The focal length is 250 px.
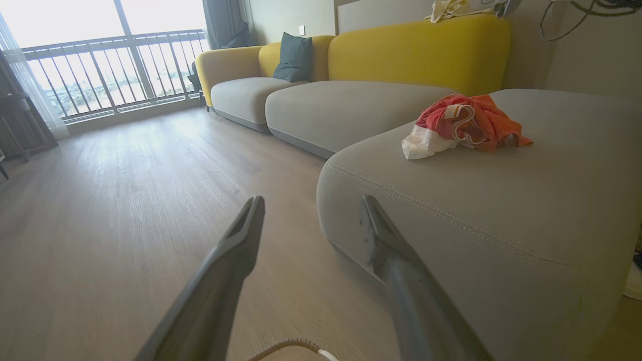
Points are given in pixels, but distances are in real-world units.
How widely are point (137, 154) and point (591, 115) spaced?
7.877 feet

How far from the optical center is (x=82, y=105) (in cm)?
266.7

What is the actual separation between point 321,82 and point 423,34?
26.29 inches

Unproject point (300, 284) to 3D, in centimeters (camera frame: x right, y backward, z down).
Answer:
(-5.3, -70.1, 31.8)

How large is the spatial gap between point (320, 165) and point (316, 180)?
0.178 m

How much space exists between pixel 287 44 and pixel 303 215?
1583 mm

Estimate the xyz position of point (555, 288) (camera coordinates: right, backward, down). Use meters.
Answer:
(0.300, -0.294, 0.146)

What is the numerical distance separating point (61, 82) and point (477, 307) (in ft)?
12.659

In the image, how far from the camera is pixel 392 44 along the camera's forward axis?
1.377 m

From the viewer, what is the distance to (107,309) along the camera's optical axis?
668mm

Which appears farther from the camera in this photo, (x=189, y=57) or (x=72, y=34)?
(x=189, y=57)

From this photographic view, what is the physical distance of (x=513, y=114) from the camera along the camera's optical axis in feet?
2.269

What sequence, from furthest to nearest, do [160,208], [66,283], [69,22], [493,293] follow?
[69,22], [160,208], [66,283], [493,293]

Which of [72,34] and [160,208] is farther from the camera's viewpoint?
[72,34]

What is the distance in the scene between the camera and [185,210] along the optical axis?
3.568ft

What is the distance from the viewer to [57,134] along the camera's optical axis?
241.7 centimetres

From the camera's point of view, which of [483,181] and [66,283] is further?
[66,283]

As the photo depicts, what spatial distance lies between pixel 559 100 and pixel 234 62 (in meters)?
2.573

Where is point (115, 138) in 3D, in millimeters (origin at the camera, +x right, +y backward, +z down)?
(-1941, -2299, -336)

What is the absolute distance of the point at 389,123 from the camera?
945 millimetres

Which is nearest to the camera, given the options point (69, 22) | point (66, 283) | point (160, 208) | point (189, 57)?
point (66, 283)

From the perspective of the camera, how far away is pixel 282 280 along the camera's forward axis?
0.717m

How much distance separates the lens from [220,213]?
1.042 metres
